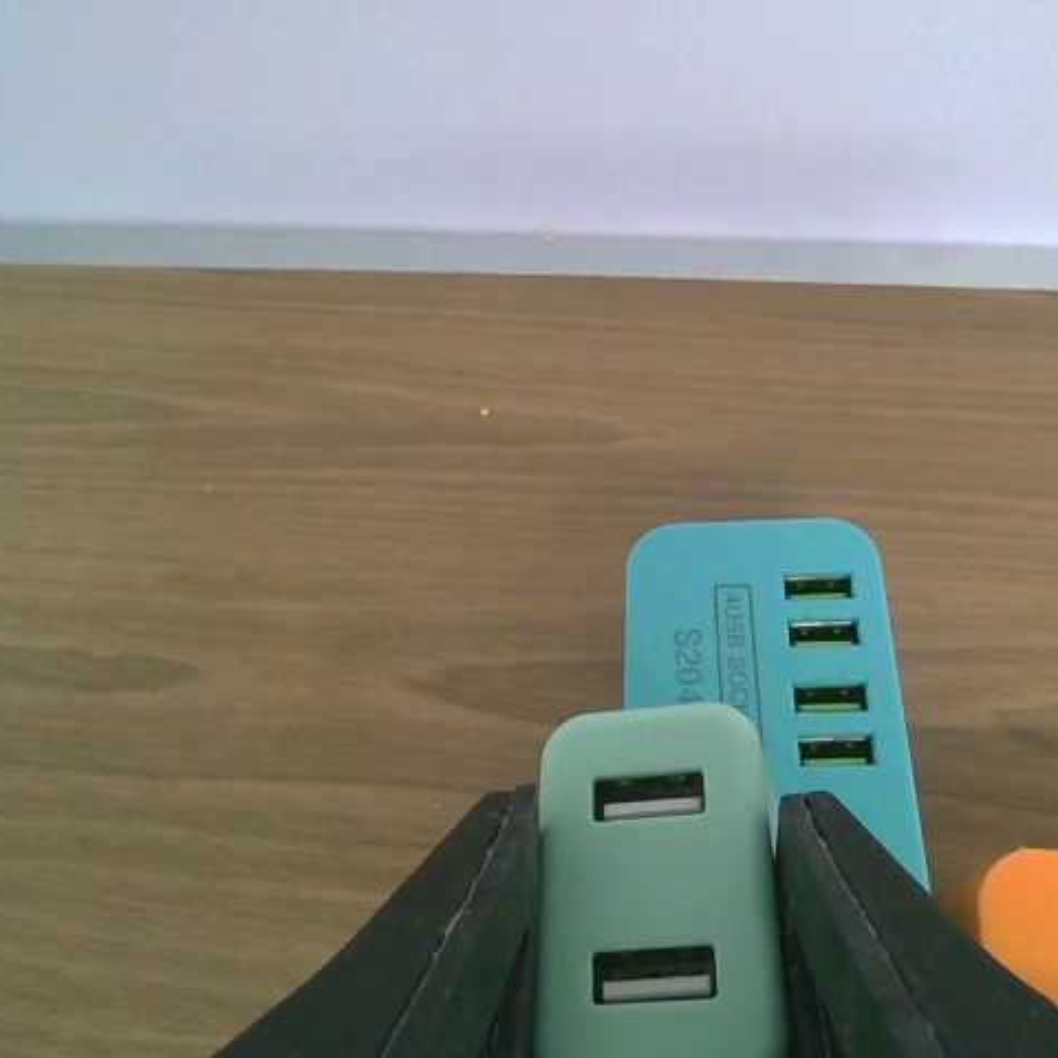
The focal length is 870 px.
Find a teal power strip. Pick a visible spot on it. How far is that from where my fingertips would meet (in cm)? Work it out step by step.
Where the fingertips would meet: pixel (660, 848), depth ≈ 9.5 cm
Teal power strip: pixel (660, 915), depth ≈ 8.7 cm
Ahead = object depth − fingertip depth = 8.7 − 9.5 = -0.8 cm
Right of the fingertips ≈ 0.0 cm
Down from the fingertips ≈ 0.4 cm
Distance = √(ahead² + right² + down²) = √((-0.8)² + 0.0² + 0.4²) = 0.9 cm
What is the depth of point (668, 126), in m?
0.239
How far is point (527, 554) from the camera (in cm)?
20.5
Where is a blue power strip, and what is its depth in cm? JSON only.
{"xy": [761, 618], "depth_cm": 14.9}
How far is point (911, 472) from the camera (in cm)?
21.0
